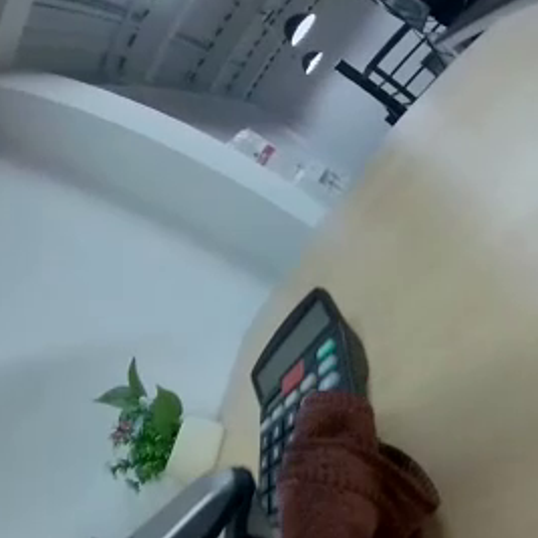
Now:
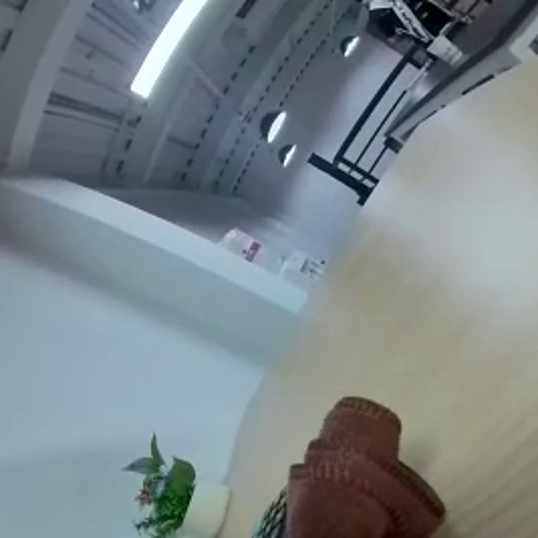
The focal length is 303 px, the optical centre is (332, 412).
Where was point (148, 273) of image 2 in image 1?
[143, 171]
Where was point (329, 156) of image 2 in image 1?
[360, 65]
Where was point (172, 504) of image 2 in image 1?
[153, 444]
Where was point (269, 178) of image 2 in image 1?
[289, 85]
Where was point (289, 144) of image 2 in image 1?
[315, 50]
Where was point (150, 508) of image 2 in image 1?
[126, 449]
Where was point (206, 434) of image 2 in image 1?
[199, 356]
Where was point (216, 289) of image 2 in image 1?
[221, 191]
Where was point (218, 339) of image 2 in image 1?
[220, 250]
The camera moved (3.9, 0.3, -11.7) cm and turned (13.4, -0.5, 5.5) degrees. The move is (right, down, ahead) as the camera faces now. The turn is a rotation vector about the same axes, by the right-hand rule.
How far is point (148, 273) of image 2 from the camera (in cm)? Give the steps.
Match in image 1: (143, 171)
Lens distortion: too large to triangulate
Depth by eye ≈ 118.7 cm
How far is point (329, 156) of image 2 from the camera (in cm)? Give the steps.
Match in image 1: (360, 65)
Lens distortion: too large to triangulate
Depth by eye ≈ 431.1 cm
